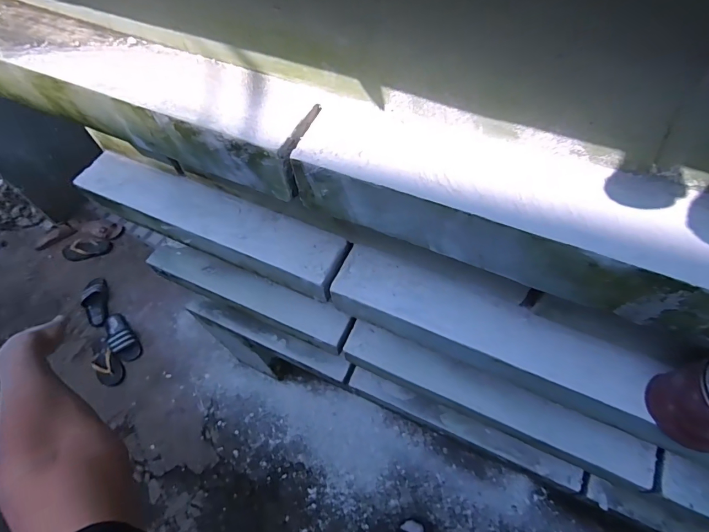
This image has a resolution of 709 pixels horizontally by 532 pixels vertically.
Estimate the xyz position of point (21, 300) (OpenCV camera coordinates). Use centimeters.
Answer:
(-152.0, 15.9, 186.2)

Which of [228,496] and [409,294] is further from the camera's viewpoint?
[228,496]

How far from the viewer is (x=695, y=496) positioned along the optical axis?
0.67 m

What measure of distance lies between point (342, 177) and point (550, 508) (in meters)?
1.42

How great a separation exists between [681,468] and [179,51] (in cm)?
99.4

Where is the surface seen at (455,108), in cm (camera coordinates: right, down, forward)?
(9.1, -14.0, 35.8)

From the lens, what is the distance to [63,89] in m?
0.47

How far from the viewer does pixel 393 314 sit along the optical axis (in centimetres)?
58.1

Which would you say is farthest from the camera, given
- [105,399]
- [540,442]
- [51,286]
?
[51,286]

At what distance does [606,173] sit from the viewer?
336 mm

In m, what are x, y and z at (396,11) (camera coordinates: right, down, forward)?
(0.033, -0.195, 0.308)

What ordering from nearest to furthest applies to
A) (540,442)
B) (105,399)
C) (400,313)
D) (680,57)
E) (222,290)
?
(680,57)
(400,313)
(540,442)
(222,290)
(105,399)

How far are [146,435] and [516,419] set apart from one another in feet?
4.70

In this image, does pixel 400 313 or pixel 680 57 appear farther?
pixel 400 313

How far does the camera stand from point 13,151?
1823mm

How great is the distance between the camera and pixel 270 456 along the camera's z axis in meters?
1.47

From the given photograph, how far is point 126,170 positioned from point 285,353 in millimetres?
618

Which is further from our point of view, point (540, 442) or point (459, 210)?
point (540, 442)

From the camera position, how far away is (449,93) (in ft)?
1.14

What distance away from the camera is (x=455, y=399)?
2.571ft

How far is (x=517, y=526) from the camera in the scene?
129.2cm

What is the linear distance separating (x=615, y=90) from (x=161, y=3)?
434mm

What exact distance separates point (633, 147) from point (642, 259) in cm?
9.0
